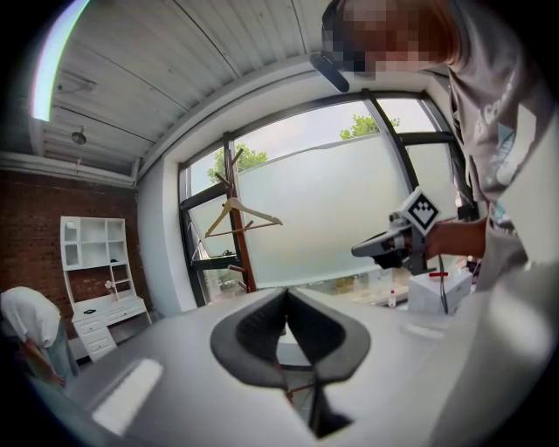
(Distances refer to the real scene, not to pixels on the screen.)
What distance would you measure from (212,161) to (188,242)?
3.820 feet

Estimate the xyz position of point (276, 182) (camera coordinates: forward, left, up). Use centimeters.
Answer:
(129.0, 5.4, 40.6)

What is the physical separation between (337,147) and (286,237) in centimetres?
100.5

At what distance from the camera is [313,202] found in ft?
3.908

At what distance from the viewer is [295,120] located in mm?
1261

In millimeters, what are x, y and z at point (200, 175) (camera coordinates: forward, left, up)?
(1686, 1185, 691)

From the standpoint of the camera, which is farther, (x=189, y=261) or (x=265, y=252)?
(x=189, y=261)

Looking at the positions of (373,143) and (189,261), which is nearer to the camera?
(373,143)

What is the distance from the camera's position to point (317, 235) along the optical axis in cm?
117.9

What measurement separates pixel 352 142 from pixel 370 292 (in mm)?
1530

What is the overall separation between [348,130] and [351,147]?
0.235 metres

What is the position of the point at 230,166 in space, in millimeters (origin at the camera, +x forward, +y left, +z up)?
(583, 249, 275)

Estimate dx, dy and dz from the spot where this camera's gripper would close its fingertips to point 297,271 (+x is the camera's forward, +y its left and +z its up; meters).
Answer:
(1.119, -0.142, -0.411)

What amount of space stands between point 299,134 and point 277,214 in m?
0.902

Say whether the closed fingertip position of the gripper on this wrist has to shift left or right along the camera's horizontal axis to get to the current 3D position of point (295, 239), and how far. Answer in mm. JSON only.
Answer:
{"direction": "right", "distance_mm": 123}

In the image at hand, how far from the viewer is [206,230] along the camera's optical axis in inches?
64.95

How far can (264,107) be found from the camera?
1.154m

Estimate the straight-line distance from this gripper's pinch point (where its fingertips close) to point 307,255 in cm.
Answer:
114.5

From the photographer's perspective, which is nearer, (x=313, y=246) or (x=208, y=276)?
(x=313, y=246)

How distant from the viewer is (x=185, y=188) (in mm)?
1686

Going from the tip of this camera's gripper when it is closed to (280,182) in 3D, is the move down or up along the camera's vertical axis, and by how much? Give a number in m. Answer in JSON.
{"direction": "up", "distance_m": 0.464}

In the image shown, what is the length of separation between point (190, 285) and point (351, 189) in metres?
2.205

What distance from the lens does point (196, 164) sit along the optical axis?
1.714 meters

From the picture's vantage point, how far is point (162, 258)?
51.58 inches

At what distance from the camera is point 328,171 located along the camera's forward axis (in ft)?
3.766
